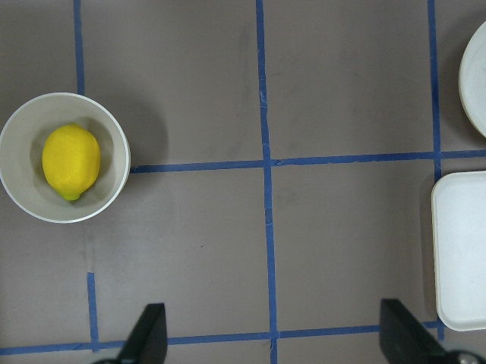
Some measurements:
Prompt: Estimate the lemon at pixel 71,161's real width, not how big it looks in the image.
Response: I'd estimate 7.8 cm.

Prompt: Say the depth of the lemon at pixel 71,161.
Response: 41.6 cm, roughly.

